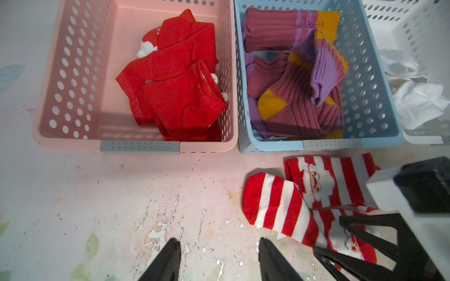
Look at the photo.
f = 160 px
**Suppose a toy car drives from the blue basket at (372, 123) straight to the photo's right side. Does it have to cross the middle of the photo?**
No

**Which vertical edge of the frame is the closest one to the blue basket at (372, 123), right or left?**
Right

